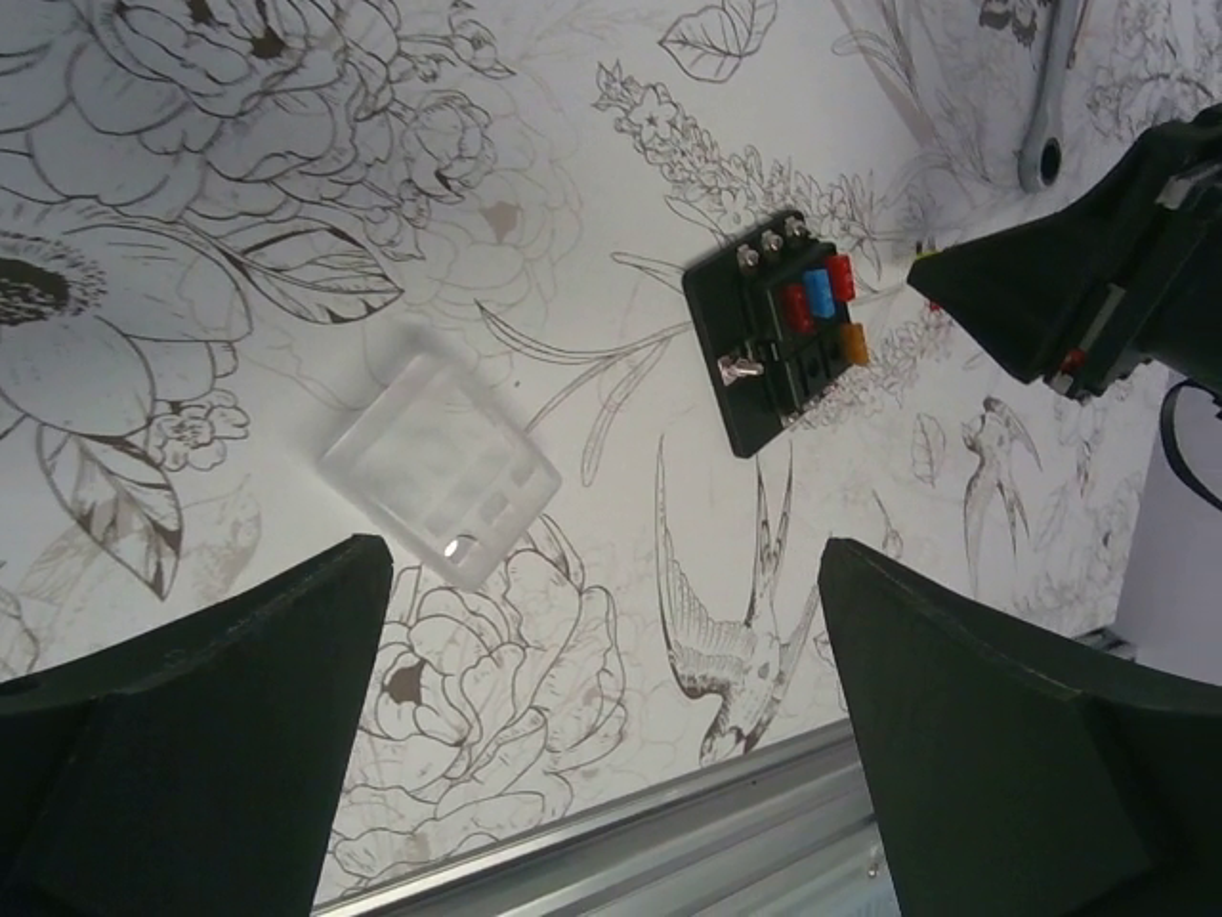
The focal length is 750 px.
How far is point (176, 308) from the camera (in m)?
0.19
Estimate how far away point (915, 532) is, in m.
0.43
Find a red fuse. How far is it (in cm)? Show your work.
Position in the image: (795, 306)
Edge pixels: (789, 284), (802, 332)
Size in pixels = √((802 − 789)² + (332 − 284)²) = 50 px
Actual size ≈ 1.9 cm
Distance from the camera = focal length × actual size ÷ size in pixels = 750 × 1.9 ÷ 50 = 28.5 cm
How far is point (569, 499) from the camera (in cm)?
27.4
